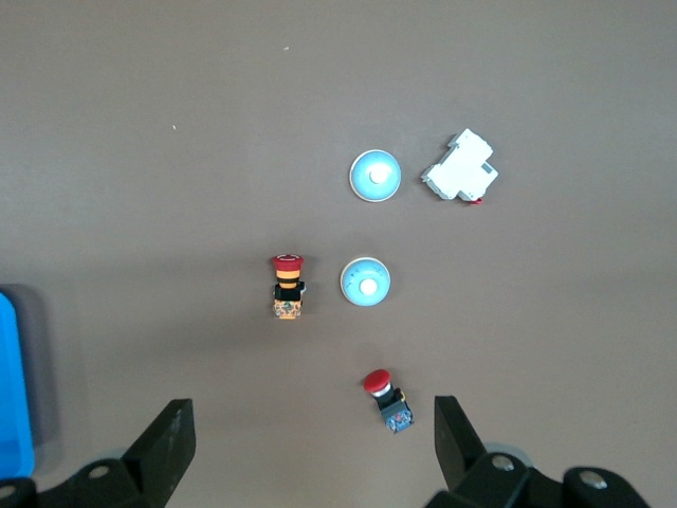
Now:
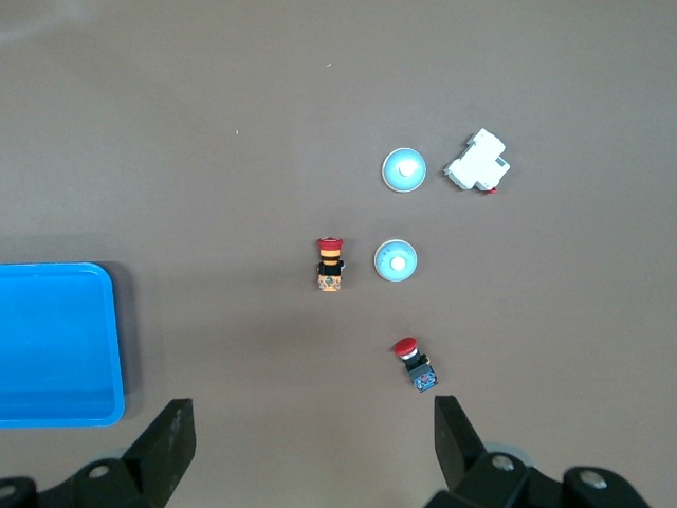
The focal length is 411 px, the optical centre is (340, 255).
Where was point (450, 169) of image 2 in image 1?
[428, 176]
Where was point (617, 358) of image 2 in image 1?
[610, 388]
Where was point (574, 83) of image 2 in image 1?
[569, 79]
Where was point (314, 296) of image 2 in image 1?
[269, 324]
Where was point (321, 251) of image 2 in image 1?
[277, 272]
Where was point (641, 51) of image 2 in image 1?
[642, 45]
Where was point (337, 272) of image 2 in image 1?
[297, 297]
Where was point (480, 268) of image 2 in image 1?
[462, 289]
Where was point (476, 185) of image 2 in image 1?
[459, 195]
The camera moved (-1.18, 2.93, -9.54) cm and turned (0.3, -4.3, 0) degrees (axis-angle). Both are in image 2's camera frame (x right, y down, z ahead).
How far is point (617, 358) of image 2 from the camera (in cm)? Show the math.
Match in image 1: (610, 388)
Lens distortion: small
Corrected for the turn = (610, 388) rotated by (-0.3, 4.3, 0) degrees = (657, 398)
Parallax in x = 657 - 617 = 40 px
Pixels from centre = 657 - 340 = 317 px
Depth = (focal length * move right - pixels from centre * move ahead) / parallax = (411 * (-1.18) - 317 * (-9.54)) / 40 = (-484.98 - (-3024.18)) / 40 = 2539.2 / 40 = 63.5 cm
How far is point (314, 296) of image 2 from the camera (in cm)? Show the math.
Match in image 1: (269, 324)
Lens distortion: small
Corrected for the turn = (269, 324) rotated by (-0.3, 4.3, 0) degrees = (300, 326)
Parallax in y = 326 - 296 = 30 px
Pixels from centre = 326 - 255 = 71 px
Depth = (focal length * move down - pixels from centre * move ahead) / parallax = (411 * 2.93 - 71 * (-9.54)) / 30 = (1204.23 - (-677.34)) / 30 = 1881.57 / 30 = 62.7 cm
